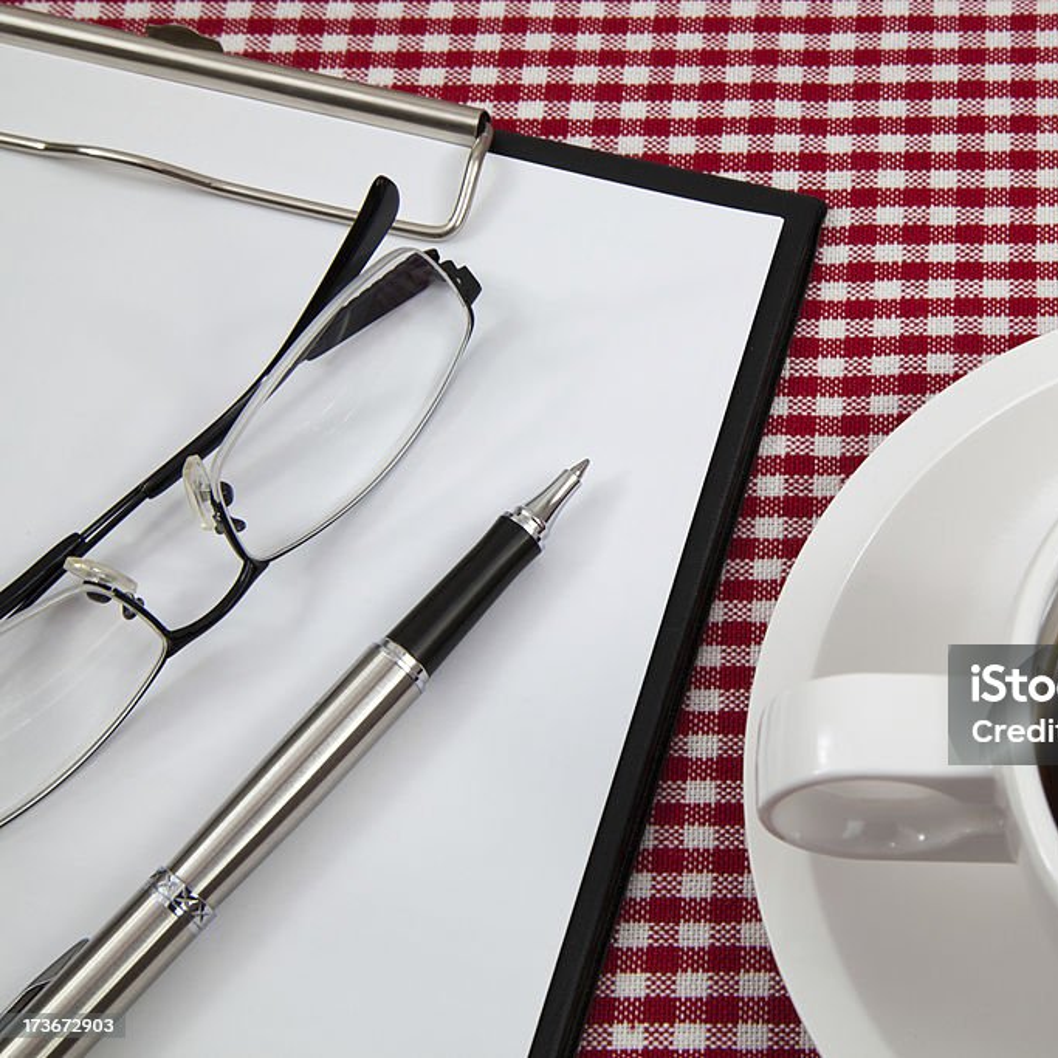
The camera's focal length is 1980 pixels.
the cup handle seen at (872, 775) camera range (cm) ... 24.6
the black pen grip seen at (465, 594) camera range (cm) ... 32.5
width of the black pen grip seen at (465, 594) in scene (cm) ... 0.9
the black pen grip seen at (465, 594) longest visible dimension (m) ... 0.028
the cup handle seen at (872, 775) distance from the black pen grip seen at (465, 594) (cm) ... 10.3
